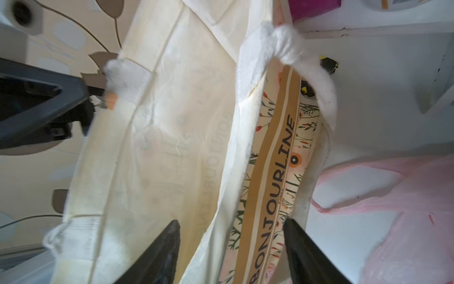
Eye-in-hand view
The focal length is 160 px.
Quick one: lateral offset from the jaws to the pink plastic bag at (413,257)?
right: 0.237 m
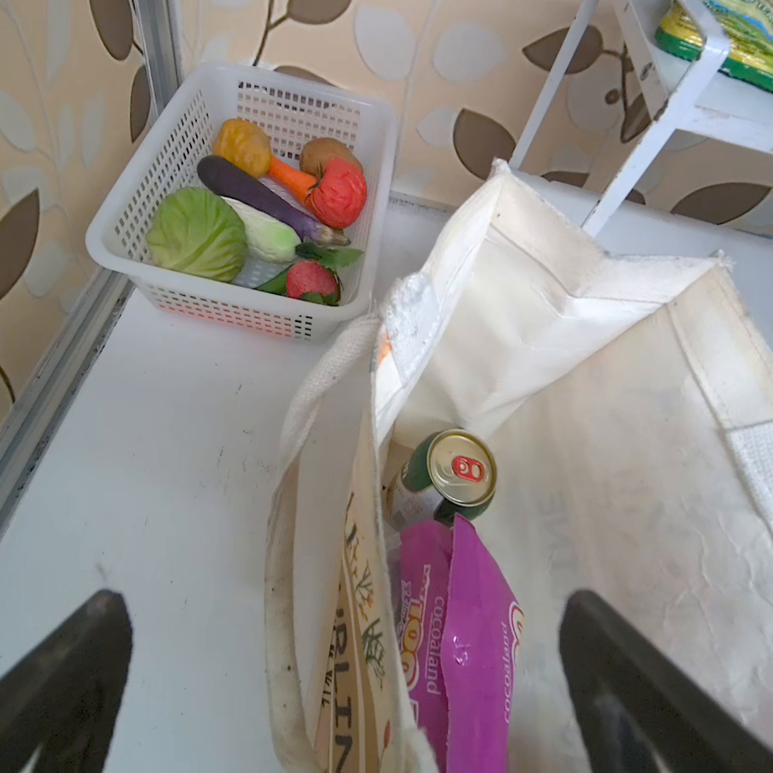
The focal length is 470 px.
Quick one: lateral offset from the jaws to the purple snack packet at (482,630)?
right: 0.078 m
